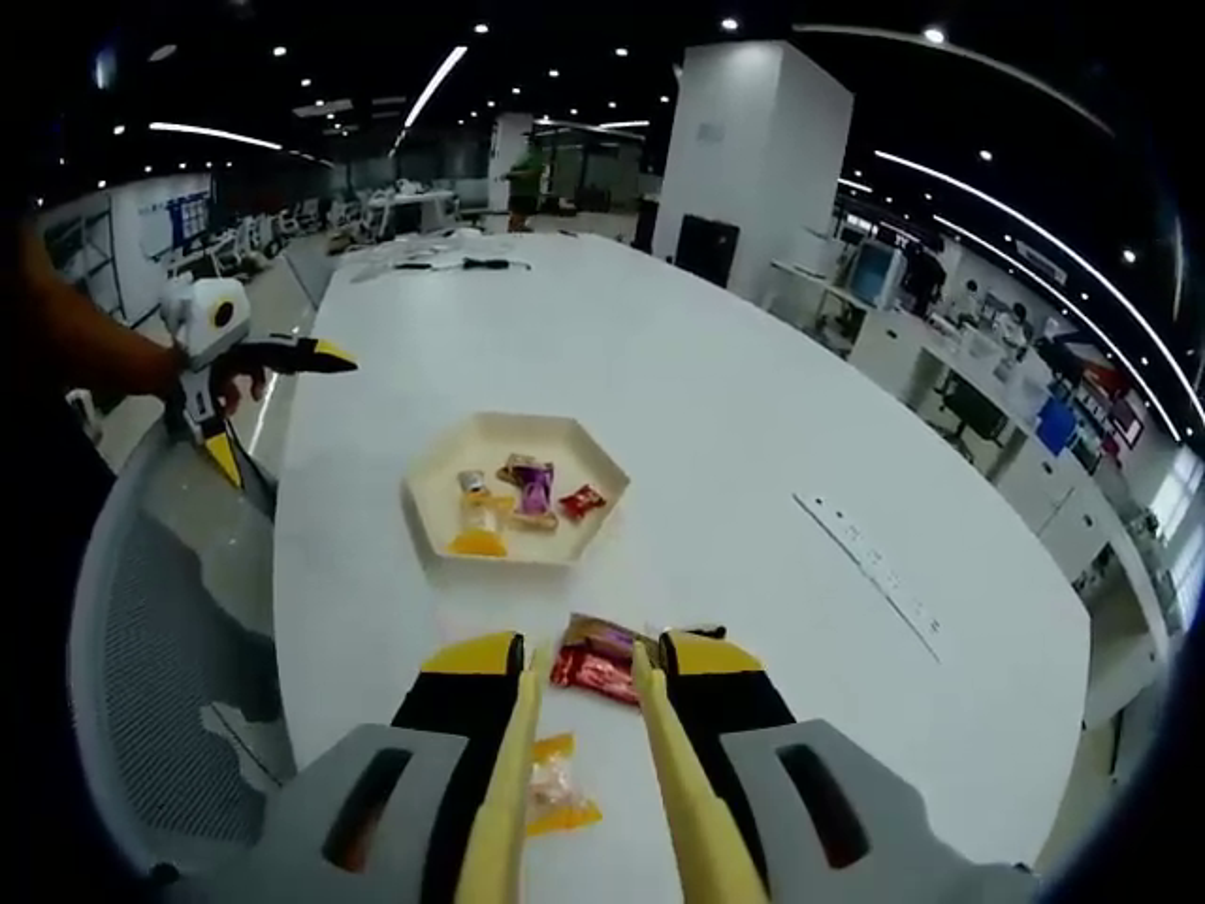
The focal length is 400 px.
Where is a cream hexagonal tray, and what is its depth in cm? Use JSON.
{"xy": [435, 543], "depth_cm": 30.9}
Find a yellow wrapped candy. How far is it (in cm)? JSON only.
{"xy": [556, 786], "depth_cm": 18.6}
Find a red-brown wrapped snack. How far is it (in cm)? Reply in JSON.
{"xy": [599, 661], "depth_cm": 26.6}
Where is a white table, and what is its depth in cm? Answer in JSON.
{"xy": [754, 434], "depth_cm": 54.6}
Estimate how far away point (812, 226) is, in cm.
241.3
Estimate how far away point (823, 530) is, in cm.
41.4
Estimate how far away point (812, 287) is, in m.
2.62
